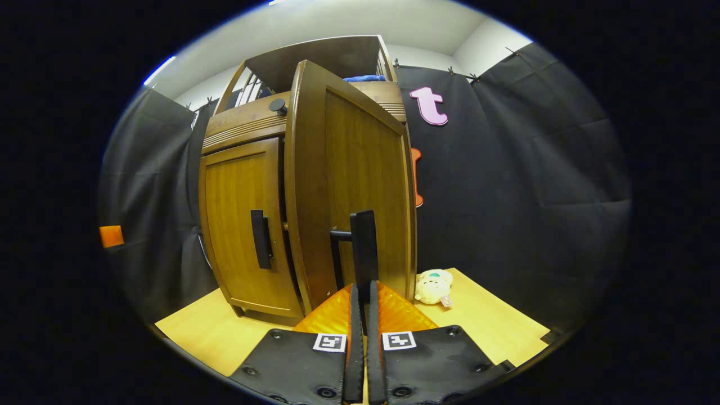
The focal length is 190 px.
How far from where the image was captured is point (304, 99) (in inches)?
4.98

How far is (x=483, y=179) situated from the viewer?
806 mm

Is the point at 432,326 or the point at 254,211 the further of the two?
the point at 254,211

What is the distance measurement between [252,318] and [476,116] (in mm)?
1476

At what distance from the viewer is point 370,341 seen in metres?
0.06

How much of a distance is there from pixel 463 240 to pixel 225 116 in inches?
43.09

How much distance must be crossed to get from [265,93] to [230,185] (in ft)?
1.37

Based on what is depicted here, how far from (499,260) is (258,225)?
1084 mm

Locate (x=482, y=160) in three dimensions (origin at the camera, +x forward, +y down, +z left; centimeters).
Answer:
(81.0, -29.6, -67.7)

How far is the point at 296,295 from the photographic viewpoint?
27.5 centimetres

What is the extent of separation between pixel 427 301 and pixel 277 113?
0.58 m

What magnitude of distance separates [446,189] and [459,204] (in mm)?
109

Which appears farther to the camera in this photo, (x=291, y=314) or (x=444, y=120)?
(x=444, y=120)

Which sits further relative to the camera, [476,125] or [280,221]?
[476,125]

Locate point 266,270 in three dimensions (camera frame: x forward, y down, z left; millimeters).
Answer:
(282, 134, 174)

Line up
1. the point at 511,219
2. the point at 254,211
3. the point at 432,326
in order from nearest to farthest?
the point at 432,326, the point at 254,211, the point at 511,219

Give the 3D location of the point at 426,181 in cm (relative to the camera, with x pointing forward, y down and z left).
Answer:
(82.4, -13.6, -31.3)

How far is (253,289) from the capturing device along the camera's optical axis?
28.7 cm

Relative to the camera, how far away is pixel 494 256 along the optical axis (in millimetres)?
777

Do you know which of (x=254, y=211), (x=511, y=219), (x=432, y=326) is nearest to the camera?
(x=432, y=326)

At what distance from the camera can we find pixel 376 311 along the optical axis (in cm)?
9.2

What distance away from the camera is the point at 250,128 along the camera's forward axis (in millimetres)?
280

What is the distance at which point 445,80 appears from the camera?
2.790 ft
